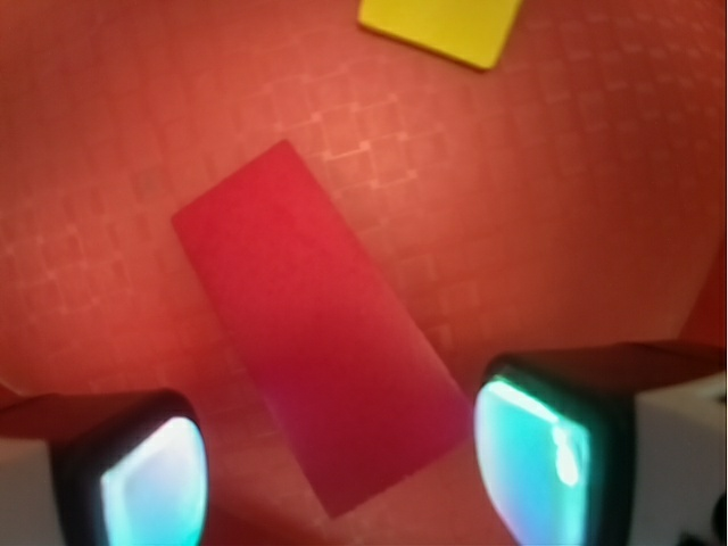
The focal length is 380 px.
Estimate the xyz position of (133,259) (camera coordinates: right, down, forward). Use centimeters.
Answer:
(-4.9, -0.4, 8.5)

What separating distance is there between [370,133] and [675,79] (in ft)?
0.273

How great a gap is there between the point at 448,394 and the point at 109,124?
0.096 metres

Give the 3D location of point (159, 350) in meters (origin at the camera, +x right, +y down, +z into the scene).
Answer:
(-0.044, 0.017, 0.087)

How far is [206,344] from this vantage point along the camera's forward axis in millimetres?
87

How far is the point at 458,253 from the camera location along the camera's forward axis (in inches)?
3.47

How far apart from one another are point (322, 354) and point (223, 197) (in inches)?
1.47

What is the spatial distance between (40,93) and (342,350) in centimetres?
9.2

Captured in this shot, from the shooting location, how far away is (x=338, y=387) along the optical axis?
75 millimetres

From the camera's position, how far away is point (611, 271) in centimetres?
9.1

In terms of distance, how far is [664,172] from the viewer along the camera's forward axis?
89 mm

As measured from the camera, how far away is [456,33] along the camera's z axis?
0.079 meters

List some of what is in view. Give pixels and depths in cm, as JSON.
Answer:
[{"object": "yellow wedge", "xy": [443, 29], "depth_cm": 7.8}, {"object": "red wedge", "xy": [319, 380], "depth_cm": 7.5}]

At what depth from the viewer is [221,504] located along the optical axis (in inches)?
3.56

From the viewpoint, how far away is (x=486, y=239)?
88 millimetres
